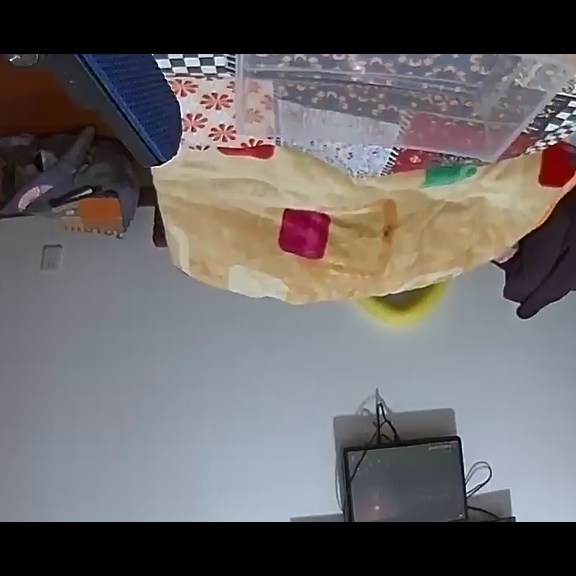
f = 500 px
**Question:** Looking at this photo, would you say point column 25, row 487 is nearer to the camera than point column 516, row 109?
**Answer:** No.

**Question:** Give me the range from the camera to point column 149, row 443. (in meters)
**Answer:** 1.56 meters or so.

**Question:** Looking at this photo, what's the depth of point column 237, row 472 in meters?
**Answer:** Roughly 1.54 meters.

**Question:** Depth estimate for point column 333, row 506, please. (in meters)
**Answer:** Roughly 1.51 meters from the viewpoint.

